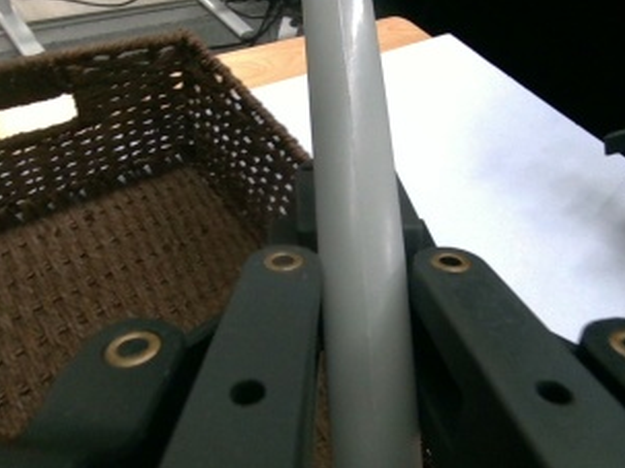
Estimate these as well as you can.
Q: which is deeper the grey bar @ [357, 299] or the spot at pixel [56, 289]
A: Farther: the spot at pixel [56, 289]
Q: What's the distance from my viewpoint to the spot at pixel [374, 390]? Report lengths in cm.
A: Roughly 7.8 cm.
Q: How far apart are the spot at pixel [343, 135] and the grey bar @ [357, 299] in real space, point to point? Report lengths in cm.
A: Somewhere around 3.4 cm.
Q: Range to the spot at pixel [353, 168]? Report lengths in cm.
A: Depth: 9.0 cm.
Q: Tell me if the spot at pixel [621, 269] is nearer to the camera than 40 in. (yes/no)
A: Yes
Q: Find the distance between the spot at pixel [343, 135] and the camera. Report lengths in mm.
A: 92 mm from the camera.
